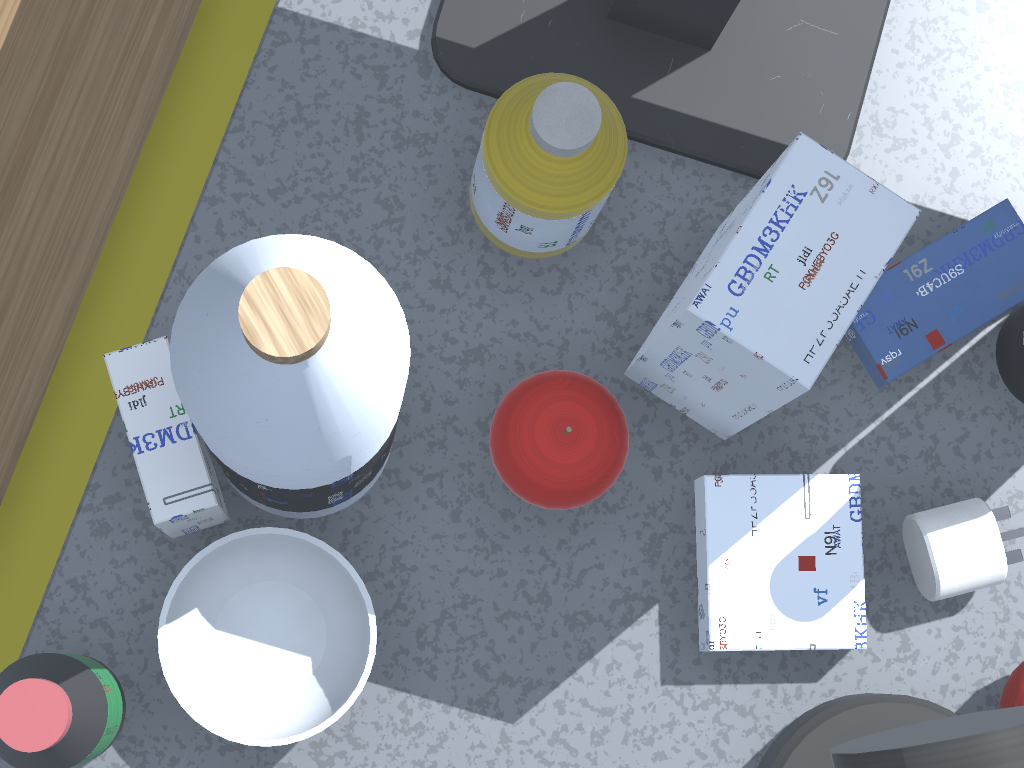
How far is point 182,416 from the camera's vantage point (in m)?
0.834

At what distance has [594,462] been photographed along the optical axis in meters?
0.883

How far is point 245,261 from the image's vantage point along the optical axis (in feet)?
2.243

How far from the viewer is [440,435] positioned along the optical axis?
936mm

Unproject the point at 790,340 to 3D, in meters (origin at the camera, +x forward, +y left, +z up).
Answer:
(0.776, -0.113, 0.018)

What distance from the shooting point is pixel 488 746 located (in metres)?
0.916

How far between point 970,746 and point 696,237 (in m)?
0.322

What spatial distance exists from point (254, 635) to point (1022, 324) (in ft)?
1.317

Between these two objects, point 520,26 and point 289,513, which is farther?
point 520,26

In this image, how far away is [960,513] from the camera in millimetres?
919

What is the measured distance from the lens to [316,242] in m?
0.701

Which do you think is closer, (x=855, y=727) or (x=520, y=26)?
(x=855, y=727)

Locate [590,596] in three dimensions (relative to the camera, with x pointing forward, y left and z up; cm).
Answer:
(93.1, -3.8, -10.4)

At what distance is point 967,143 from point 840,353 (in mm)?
130

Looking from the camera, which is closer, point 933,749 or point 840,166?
point 933,749

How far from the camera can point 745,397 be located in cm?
84.7

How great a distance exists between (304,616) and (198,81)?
1089mm
